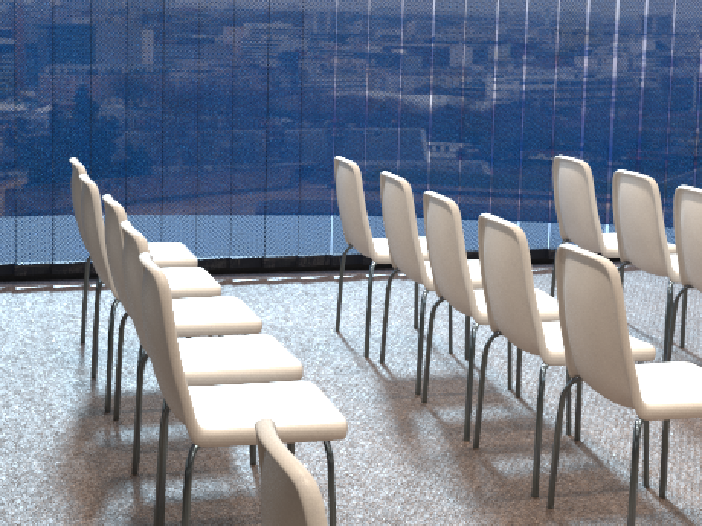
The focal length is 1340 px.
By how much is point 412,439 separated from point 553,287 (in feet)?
7.00

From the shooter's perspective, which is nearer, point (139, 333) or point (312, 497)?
point (312, 497)

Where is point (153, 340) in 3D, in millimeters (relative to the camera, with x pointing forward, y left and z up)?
(3597, 528, -205)

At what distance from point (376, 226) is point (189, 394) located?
4670mm

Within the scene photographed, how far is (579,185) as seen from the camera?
6.48 m

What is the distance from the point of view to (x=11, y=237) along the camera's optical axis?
7553 mm

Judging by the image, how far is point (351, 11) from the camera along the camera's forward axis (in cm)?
784

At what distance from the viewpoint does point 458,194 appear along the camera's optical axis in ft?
27.2

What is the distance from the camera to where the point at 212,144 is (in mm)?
7756

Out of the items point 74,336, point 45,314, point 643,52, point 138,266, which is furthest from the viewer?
point 643,52

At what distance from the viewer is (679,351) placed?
6.46m

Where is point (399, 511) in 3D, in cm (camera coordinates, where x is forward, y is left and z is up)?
(432, -15, -79)

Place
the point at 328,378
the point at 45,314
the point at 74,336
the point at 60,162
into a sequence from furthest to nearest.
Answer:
the point at 60,162, the point at 45,314, the point at 74,336, the point at 328,378

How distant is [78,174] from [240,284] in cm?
206

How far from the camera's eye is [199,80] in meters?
7.64

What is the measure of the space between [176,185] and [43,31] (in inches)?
45.3

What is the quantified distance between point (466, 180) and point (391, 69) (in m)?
0.84

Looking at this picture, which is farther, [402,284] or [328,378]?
[402,284]

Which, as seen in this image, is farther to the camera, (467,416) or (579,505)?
(467,416)

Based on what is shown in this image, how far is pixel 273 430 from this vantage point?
2.19 metres

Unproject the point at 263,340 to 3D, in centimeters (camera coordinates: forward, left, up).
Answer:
(453, 29, -26)

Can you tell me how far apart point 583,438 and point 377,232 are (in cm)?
324

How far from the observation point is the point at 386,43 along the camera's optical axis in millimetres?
7950
